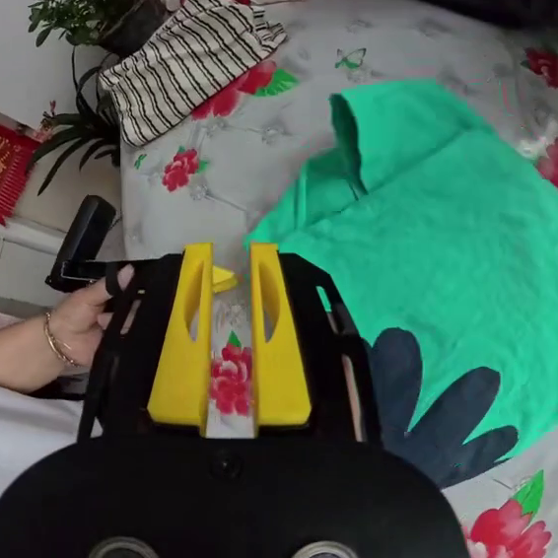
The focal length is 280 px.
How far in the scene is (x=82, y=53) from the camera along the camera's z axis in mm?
615

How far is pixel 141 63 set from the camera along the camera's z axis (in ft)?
1.24

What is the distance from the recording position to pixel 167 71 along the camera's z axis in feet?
1.23

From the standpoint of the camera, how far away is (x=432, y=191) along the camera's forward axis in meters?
0.23

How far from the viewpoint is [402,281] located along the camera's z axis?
22.8 cm

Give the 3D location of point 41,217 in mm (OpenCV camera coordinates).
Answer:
(-1568, -390, 1357)

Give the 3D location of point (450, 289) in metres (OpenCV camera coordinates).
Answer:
(0.141, 0.011, 0.210)

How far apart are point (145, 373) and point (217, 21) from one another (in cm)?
54.2

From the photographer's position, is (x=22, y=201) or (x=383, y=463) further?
(x=22, y=201)

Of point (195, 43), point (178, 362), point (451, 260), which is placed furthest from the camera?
point (195, 43)

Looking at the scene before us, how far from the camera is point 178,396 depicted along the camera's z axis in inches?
2.46

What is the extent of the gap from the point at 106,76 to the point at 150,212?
373 millimetres

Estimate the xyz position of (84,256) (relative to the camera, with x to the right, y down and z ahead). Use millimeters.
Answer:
(-197, -20, 234)

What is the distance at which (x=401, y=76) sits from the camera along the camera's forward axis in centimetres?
26.6

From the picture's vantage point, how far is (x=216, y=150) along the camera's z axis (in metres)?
0.37

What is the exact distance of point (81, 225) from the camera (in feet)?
0.74

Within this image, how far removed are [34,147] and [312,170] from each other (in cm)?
166.5

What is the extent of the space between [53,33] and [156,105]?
0.83 metres

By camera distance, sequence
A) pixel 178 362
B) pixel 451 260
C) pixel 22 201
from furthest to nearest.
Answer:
pixel 22 201 > pixel 451 260 > pixel 178 362

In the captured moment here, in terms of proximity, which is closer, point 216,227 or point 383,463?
point 383,463

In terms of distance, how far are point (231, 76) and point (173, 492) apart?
0.51m

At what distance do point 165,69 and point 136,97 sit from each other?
84mm

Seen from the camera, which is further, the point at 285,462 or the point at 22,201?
the point at 22,201
